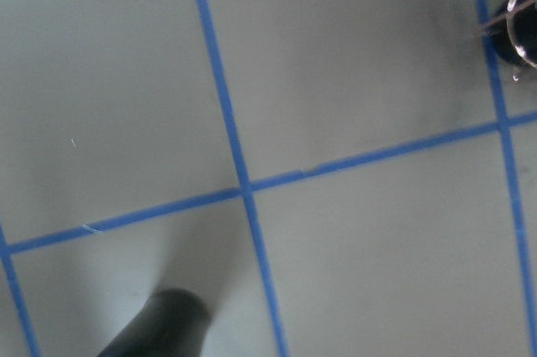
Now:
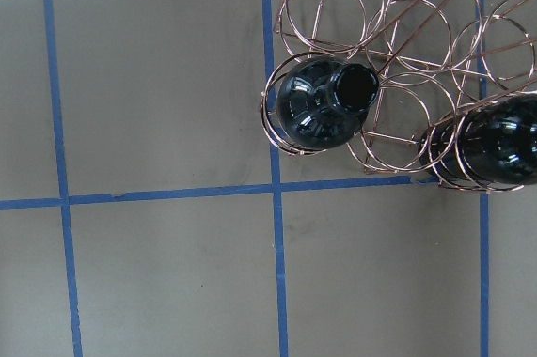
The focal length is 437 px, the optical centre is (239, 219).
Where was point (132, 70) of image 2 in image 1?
[305, 12]
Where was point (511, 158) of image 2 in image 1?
out of view
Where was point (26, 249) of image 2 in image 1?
[209, 254]
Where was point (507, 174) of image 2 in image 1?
out of view
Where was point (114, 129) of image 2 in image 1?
[293, 89]
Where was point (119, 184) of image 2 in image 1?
[309, 155]
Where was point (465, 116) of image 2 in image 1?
out of view
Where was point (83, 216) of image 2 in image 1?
[270, 202]
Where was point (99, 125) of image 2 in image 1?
[274, 88]
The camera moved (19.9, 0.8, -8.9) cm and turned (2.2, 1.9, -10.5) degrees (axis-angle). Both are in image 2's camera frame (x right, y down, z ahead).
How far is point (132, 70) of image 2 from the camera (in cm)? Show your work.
In image 1: (305, 12)
Lens distortion: small
With the camera's turn undone = (305, 12) rotated by (-2.2, -1.9, 10.5) degrees = (324, 47)
Parallax in x = 324 - 132 = 192 px
Pixels from centre = 324 - 239 = 85 px
Depth = (focal length × move right - pixels from centre × move ahead) / parallax = (437 × 19.9 - 85 × (-8.9)) / 192 = (8696.3 - (-756.5)) / 192 = 9452.8 / 192 = 49.2 cm
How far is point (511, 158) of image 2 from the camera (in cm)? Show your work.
In image 1: out of view, so can't triangulate
Depth by eye ≈ 33.8 cm
